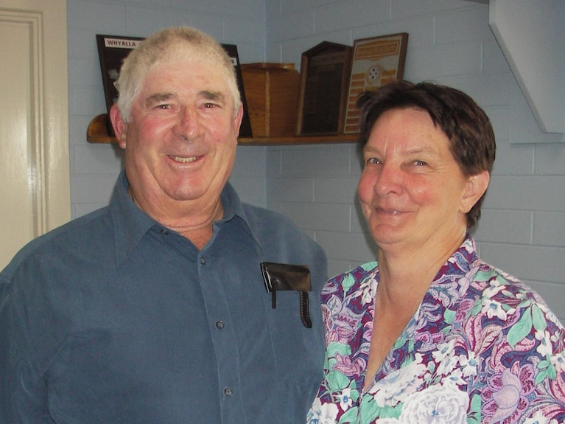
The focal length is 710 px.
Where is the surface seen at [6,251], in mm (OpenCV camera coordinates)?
(-1240, 175, 3161)

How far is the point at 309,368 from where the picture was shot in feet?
5.18

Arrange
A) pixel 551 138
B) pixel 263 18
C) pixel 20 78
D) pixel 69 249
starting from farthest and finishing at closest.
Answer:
pixel 263 18 → pixel 20 78 → pixel 551 138 → pixel 69 249

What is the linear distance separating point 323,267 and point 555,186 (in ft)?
3.43

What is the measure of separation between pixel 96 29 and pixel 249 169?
104cm

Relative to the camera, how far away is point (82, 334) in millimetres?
1374

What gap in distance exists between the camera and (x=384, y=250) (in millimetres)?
1578

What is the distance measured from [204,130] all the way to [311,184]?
1.95 m

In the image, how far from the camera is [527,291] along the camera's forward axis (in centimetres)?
138

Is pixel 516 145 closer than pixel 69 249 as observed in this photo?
No

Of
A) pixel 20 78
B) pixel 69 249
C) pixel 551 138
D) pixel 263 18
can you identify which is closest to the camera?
pixel 69 249

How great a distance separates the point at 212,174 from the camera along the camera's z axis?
1.57 meters

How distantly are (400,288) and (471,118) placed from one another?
16.0 inches

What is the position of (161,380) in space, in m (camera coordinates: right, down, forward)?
(-0.24, 0.33, 1.40)

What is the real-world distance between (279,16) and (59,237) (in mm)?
2438

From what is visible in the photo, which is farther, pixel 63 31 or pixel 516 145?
pixel 63 31

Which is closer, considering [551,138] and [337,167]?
[551,138]

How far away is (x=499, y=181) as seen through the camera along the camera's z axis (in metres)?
2.59

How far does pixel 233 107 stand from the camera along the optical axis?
1.62 metres

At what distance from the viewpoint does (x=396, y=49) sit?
2.88 metres

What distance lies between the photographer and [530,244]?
2.51m

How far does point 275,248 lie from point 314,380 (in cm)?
32

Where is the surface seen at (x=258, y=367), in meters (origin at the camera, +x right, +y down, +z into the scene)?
(-0.05, 0.33, 1.50)
